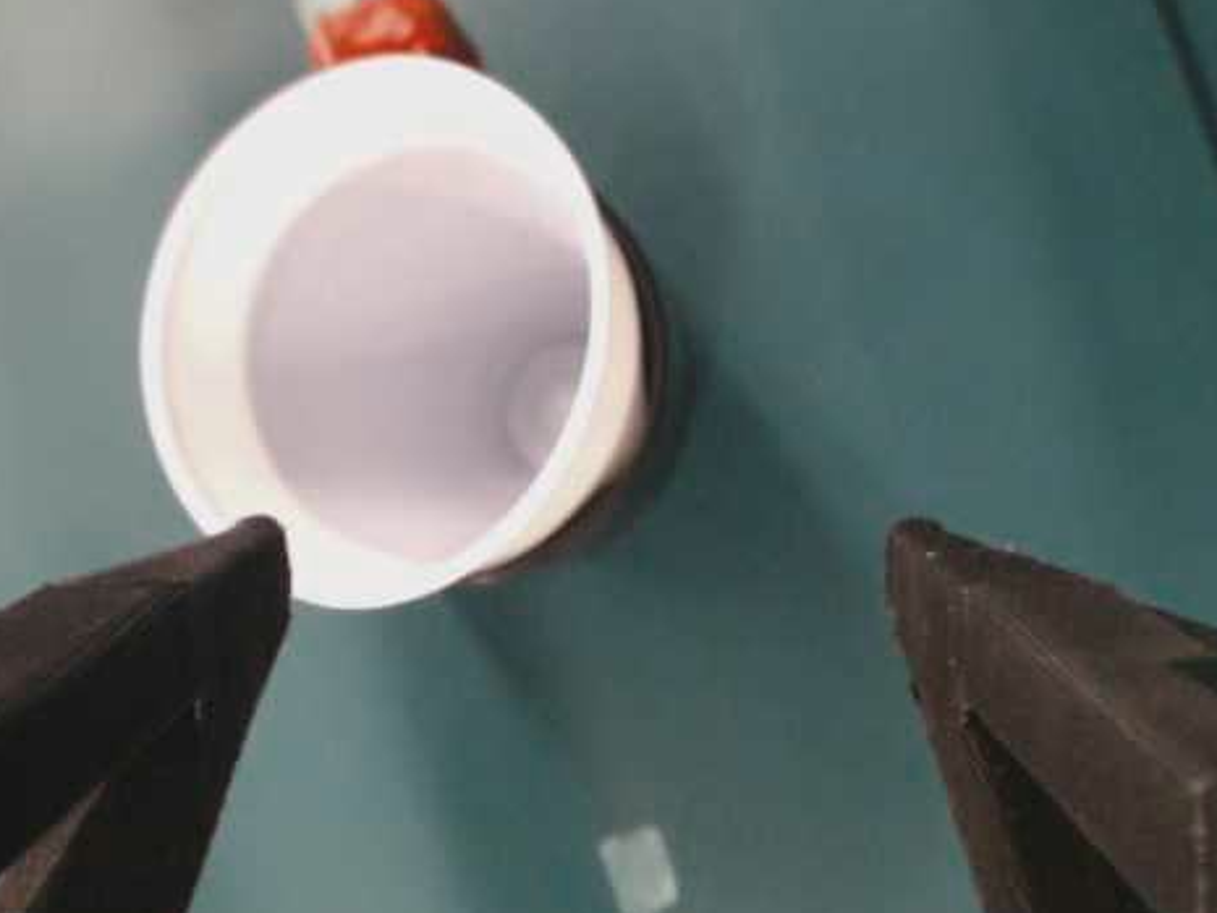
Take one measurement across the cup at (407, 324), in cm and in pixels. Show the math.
True span ≈ 7.6 cm
Endpoints: (169, 476), (595, 205)
Apparent span = sqrt((595 - 169)^2 + (476 - 205)^2) = 505 px
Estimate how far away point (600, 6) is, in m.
0.33
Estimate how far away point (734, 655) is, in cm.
32.6
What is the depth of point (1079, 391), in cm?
31.8
